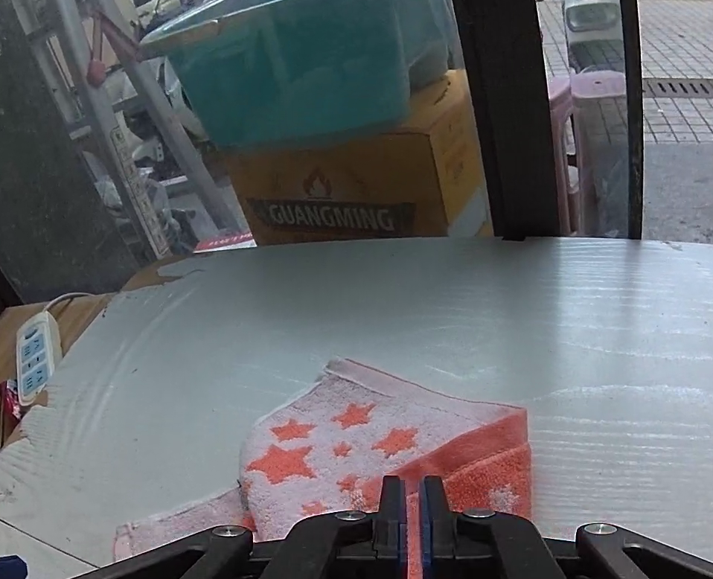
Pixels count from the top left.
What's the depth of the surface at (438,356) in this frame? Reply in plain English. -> The surface at (438,356) appears at a camera distance of 13.9 in.
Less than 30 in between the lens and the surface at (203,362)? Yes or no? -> Yes.
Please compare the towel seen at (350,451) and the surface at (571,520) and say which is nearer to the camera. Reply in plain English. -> Checking the towel seen at (350,451) against the surface at (571,520), the one with less depth is the surface at (571,520).
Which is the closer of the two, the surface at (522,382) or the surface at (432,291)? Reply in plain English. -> In the depth comparison of the surface at (522,382) and the surface at (432,291), the closer one is the surface at (522,382).
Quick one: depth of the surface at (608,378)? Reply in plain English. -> The z-distance from the camera to the surface at (608,378) is 11.9 in.
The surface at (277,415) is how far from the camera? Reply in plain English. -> Seen from the camera, the surface at (277,415) lies at a depth of 13.7 in.
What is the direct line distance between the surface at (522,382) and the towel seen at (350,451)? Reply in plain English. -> The actual distance between the surface at (522,382) and the towel seen at (350,451) is close to 4.3 in.
